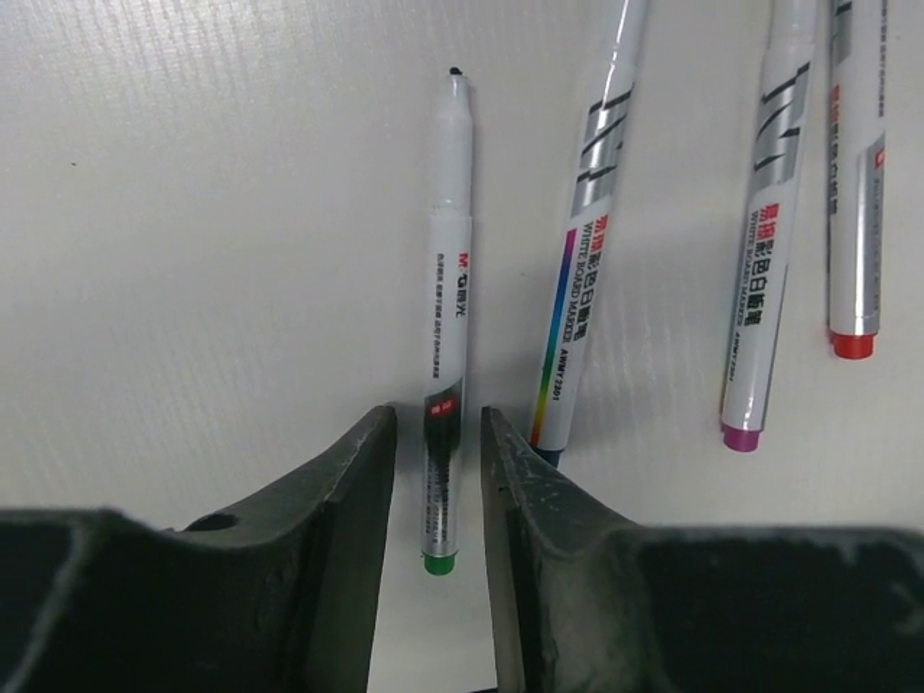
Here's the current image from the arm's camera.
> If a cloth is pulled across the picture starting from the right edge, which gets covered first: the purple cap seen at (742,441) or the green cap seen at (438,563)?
the purple cap
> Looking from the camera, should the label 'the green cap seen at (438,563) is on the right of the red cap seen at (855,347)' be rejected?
yes
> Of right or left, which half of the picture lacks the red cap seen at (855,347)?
left
